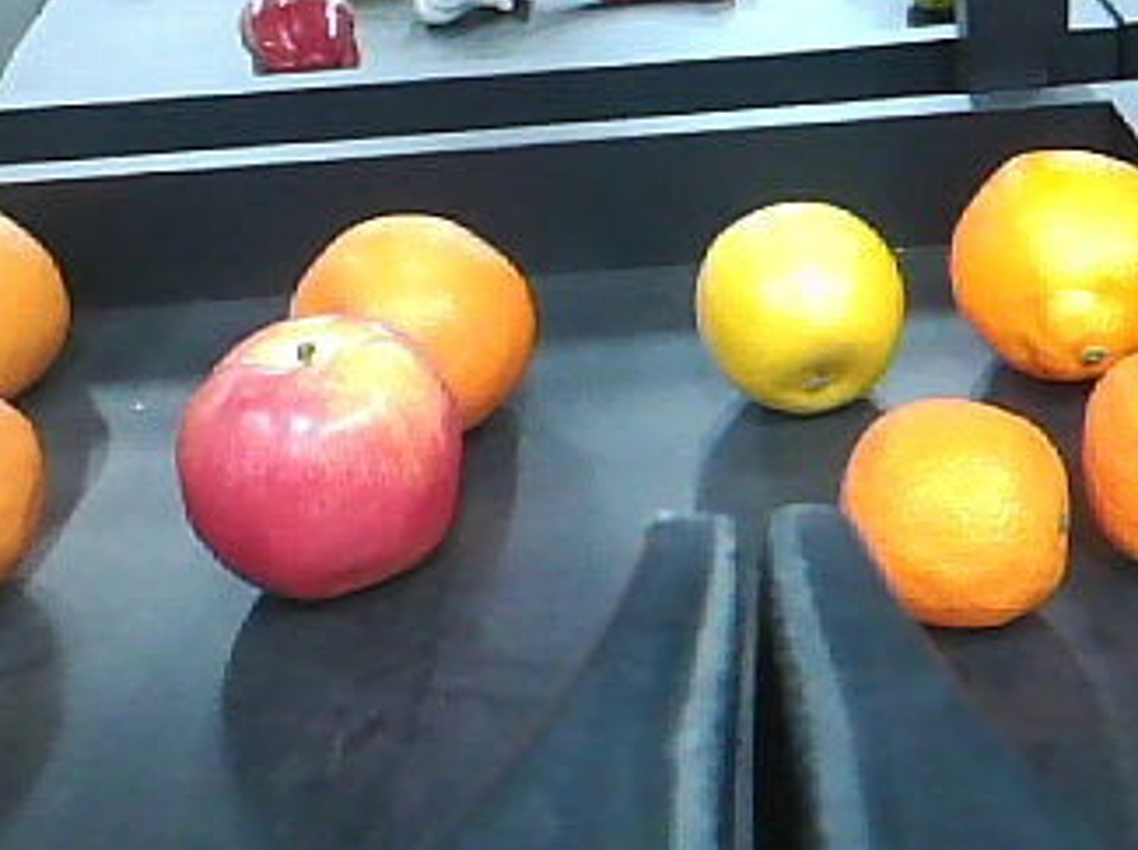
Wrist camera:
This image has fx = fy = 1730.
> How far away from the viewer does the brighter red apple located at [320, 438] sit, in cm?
56.8 cm
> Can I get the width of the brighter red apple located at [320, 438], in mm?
93 mm
